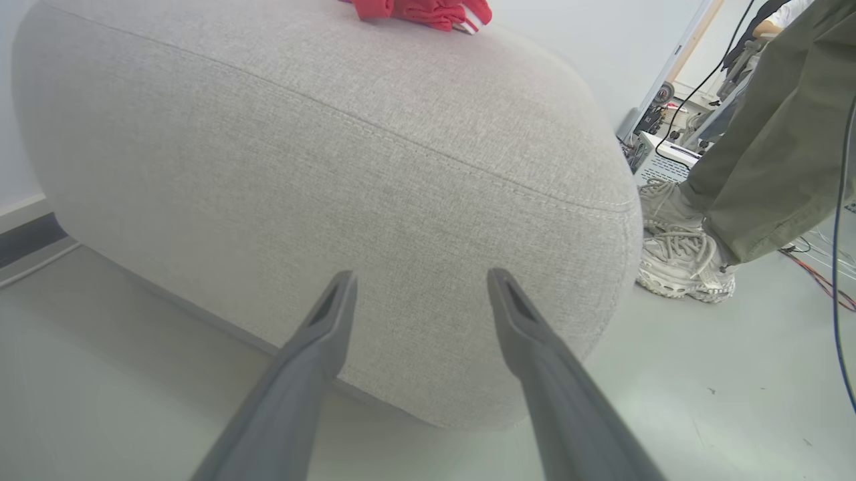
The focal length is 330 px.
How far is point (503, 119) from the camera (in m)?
0.202
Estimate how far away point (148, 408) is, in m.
0.307
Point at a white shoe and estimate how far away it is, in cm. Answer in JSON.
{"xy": [685, 269], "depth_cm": 64.9}
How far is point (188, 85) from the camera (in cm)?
19.4
